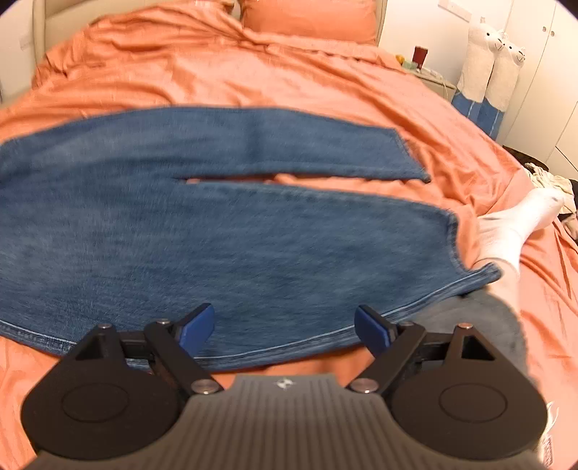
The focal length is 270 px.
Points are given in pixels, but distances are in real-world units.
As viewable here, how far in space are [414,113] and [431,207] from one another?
11.58 inches

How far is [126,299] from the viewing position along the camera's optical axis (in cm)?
19.9

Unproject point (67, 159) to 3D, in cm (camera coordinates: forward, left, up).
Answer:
(30.5, 34.1, 13.2)

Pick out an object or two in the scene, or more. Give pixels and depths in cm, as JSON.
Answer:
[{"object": "blue jeans", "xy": [224, 246], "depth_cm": 24.5}, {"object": "bed", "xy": [325, 94], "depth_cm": 50.7}, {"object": "orange pillow", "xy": [310, 18], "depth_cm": 84.3}, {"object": "white sock", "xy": [512, 224], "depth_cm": 30.4}]

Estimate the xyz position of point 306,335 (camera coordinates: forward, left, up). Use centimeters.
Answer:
(20.6, -1.6, -7.2)

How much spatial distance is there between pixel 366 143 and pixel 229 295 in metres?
0.330

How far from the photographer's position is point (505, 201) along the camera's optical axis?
36.9cm

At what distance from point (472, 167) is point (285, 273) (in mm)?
413

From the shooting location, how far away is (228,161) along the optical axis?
0.328 metres

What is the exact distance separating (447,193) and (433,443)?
0.421 m

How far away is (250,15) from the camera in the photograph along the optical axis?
84.8cm

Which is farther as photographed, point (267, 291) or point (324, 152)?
point (324, 152)

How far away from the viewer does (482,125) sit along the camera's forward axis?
1322 millimetres

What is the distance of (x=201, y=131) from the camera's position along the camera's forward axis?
0.367 metres

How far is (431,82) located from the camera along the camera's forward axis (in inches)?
46.05

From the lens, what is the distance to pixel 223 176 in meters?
0.312

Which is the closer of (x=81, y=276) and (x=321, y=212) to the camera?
(x=81, y=276)

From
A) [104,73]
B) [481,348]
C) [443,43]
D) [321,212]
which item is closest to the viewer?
[481,348]
